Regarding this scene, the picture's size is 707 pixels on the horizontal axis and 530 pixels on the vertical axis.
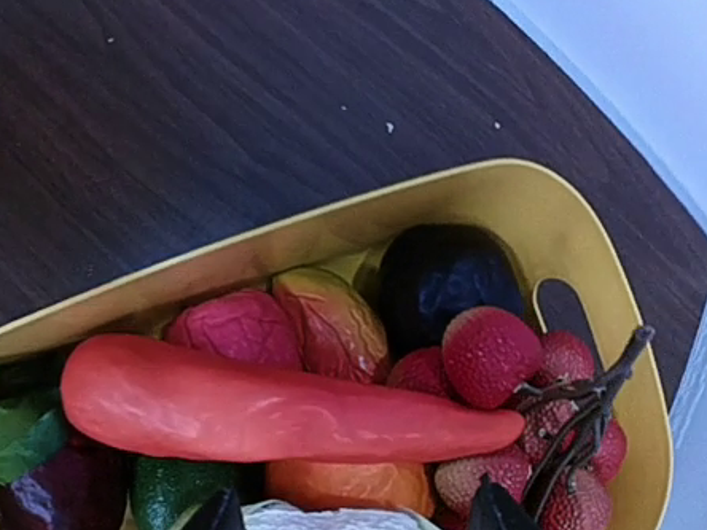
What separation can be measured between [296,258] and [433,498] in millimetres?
125

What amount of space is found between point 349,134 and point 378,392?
7.10 inches

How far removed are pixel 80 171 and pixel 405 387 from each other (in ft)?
0.657

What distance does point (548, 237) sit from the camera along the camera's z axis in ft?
0.813

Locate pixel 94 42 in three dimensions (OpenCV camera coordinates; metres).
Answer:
(-0.153, -0.129, 0.274)

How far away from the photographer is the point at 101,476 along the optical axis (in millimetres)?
193

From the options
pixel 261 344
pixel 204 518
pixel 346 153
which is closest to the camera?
pixel 204 518

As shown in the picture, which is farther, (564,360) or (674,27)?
(674,27)

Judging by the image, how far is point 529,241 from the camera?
25.6 centimetres

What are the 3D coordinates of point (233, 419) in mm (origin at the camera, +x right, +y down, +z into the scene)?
(-40, 52, 175)

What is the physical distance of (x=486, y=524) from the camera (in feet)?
0.285

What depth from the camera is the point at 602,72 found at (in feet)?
1.364

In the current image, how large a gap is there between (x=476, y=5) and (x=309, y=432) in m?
0.347

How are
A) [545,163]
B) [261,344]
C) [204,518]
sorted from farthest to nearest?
[545,163] > [261,344] > [204,518]

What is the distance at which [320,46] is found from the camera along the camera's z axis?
0.325 meters

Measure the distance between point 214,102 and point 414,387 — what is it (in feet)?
0.637

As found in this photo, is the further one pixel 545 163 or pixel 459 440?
pixel 545 163

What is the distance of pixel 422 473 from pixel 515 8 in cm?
38.0

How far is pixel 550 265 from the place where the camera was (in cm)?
25.6

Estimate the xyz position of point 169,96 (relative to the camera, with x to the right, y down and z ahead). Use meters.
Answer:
(-0.105, -0.095, 0.286)

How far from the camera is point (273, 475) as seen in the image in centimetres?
21.4

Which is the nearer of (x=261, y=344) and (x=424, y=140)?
(x=261, y=344)

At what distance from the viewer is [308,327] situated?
9.96 inches
